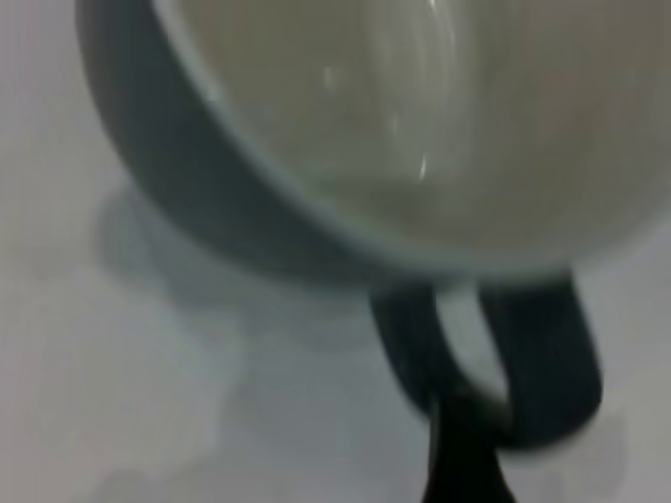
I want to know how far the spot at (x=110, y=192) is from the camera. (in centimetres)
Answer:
15 cm
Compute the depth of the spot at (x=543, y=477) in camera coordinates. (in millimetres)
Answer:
190 mm
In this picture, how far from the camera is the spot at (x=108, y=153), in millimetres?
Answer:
144 mm
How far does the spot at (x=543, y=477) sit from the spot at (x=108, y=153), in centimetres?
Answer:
15 cm
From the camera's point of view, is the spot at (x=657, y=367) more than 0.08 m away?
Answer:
yes
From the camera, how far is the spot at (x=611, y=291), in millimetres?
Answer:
191 mm
